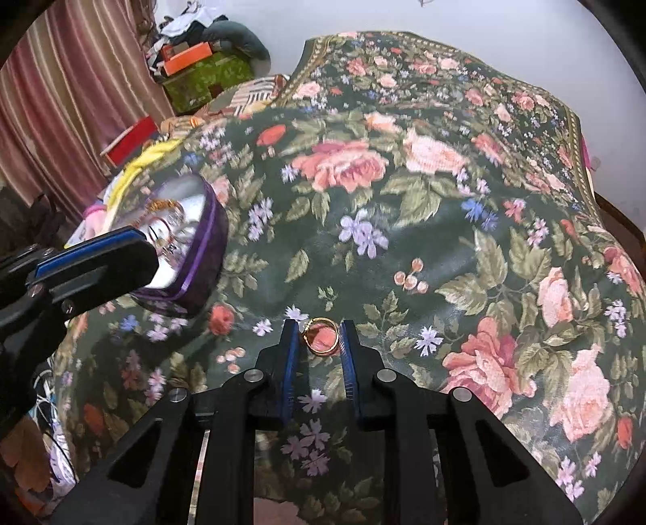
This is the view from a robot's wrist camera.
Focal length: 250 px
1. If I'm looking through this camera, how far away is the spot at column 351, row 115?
181 millimetres
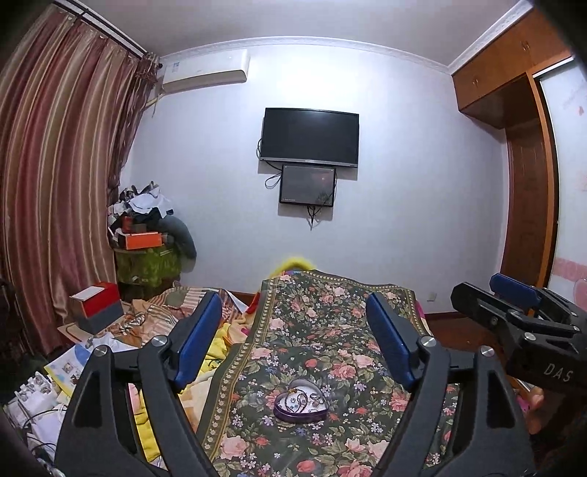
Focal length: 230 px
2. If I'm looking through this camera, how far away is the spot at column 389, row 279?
1683 millimetres
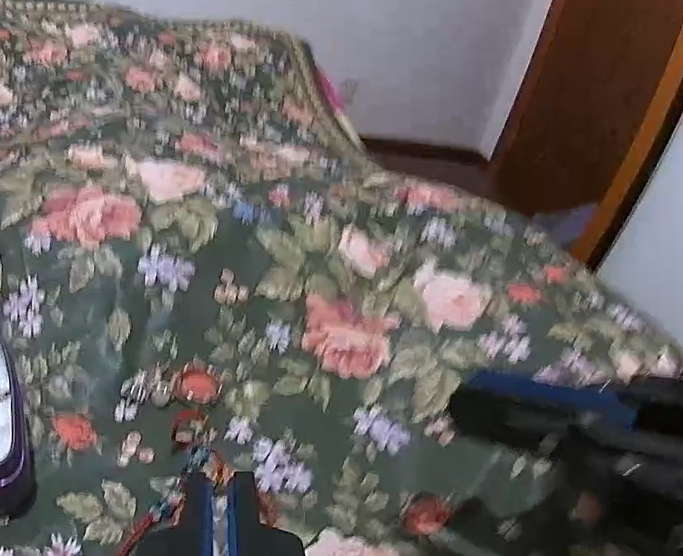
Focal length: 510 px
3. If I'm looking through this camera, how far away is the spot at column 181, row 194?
297 millimetres
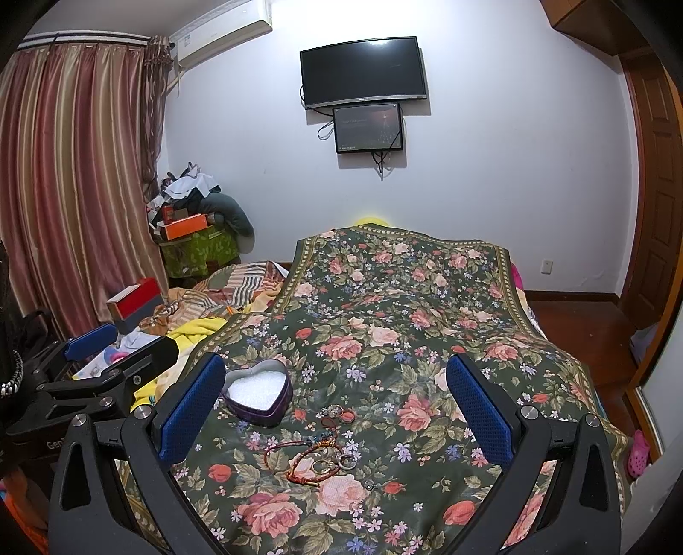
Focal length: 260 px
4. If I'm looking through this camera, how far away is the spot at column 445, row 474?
184 millimetres
